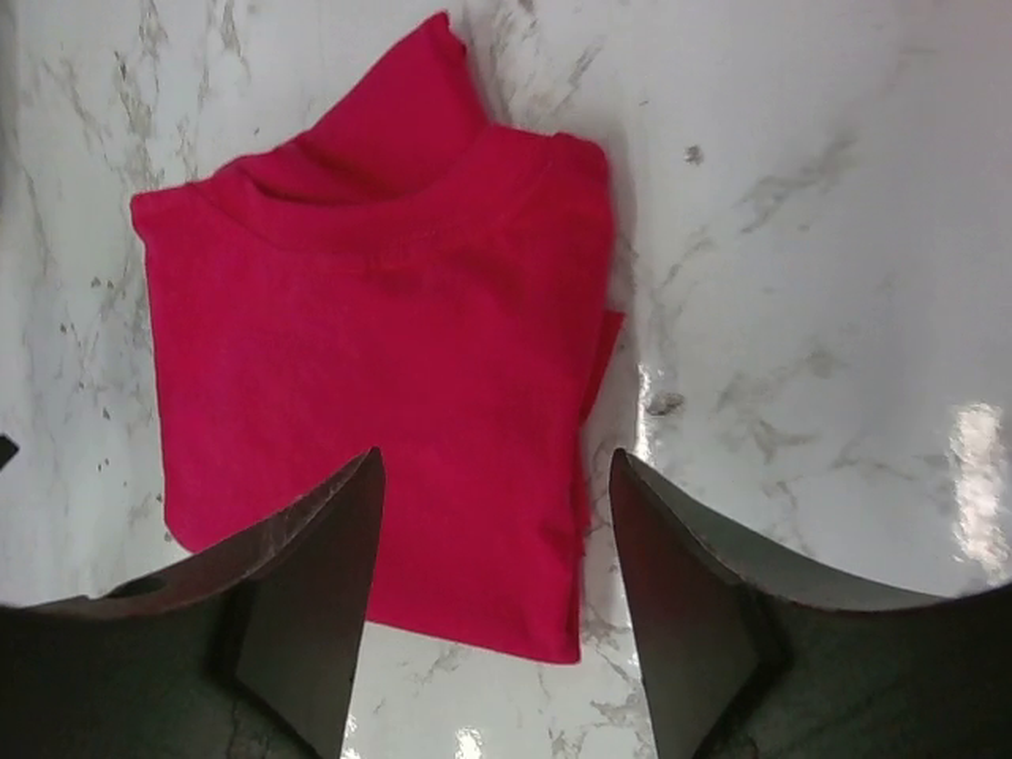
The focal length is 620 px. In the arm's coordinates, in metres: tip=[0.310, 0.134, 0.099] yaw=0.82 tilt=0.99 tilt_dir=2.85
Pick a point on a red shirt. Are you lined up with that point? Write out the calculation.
Red shirt: at (385, 280)
Spot straight below the gripper: (629, 434)
Offset right in the picture ~ -0.083 m
Offset up in the picture ~ 0.058 m
Picture right, in the arm's axes = (cos(yaw), sin(yaw)) = (cos(0.82), sin(0.82)) = (0.682, 0.731)
Picture up, in the arm's axes = (-sin(yaw), cos(yaw)) = (-0.731, 0.682)
Move = offset right * picture right + offset up * picture up = -0.083 * (0.682, 0.731) + 0.058 * (-0.731, 0.682) = (-0.099, -0.021) m
Goal = tip + move = (0.310, 0.134) + (-0.099, -0.021) = (0.211, 0.113) m
Length of the move = sqrt((-0.099)**2 + (-0.021)**2) = 0.101 m
Lined up (within 0.02 m)? 0.101 >= 0.02, so no
